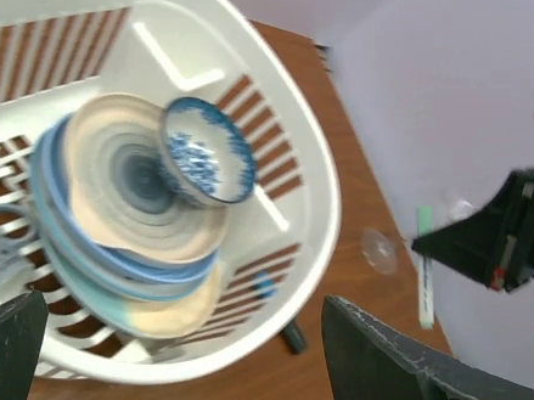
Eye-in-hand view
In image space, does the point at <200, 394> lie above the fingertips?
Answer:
no
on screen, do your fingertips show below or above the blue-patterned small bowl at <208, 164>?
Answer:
below
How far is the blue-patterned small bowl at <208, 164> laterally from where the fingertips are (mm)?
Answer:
right: 12 mm
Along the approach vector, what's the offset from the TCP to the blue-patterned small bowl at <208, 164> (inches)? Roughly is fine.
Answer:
~12 in
